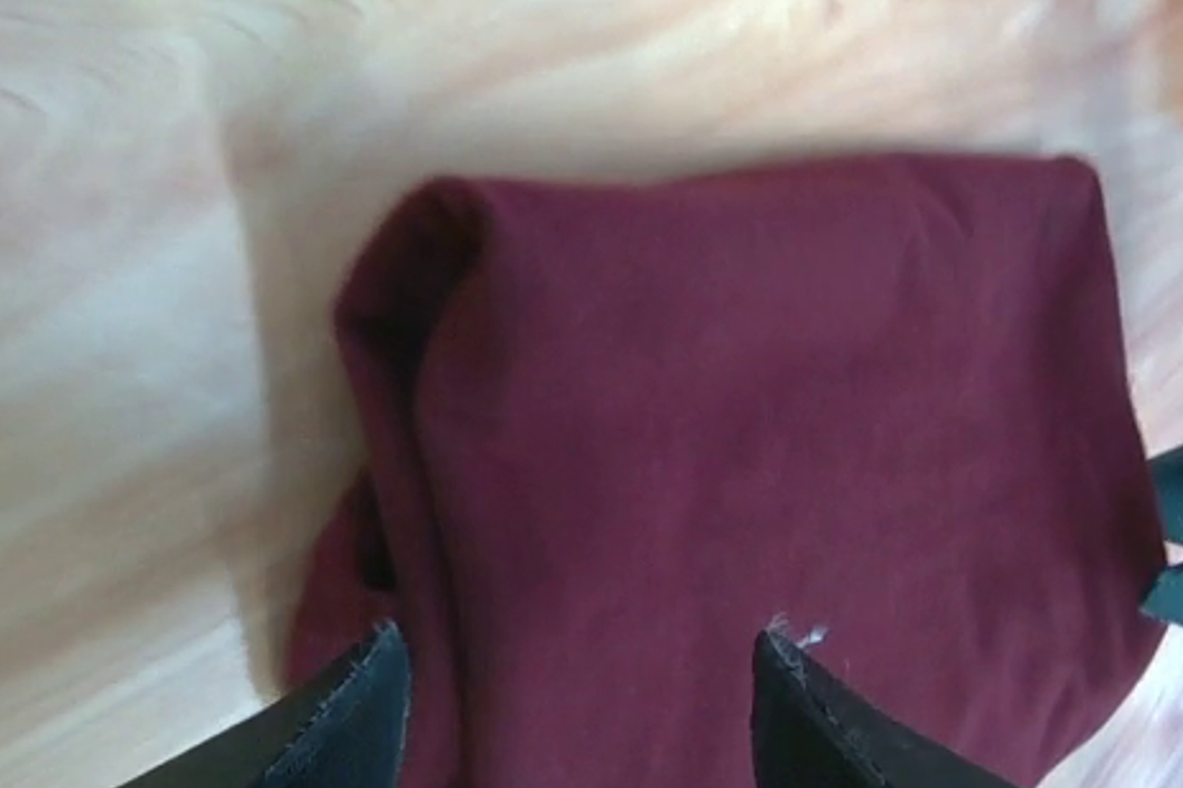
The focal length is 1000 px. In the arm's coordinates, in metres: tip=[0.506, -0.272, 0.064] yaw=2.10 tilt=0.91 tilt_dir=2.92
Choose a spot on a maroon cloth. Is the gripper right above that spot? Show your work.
Maroon cloth: at (817, 394)
Spot straight below the gripper: (491, 627)
Gap right in the picture: about 0.089 m
Gap up in the picture: about 0.033 m
Picture right, in the arm's axes = (cos(yaw), sin(yaw)) = (cos(2.10), sin(2.10)) = (-0.505, 0.863)
Picture up, in the arm's axes = (-sin(yaw), cos(yaw)) = (-0.863, -0.505)
Move = gap right * picture right + gap up * picture up = 0.089 * (-0.505, 0.863) + 0.033 * (-0.863, -0.505) = (-0.073, 0.060) m
Goal = tip + move = (0.506, -0.272) + (-0.073, 0.060) = (0.433, -0.212) m
Length of the move = sqrt((-0.073)^2 + 0.060^2) = 0.094 m
Lined up (within 0.02 m)? 0.094 >= 0.02, so no
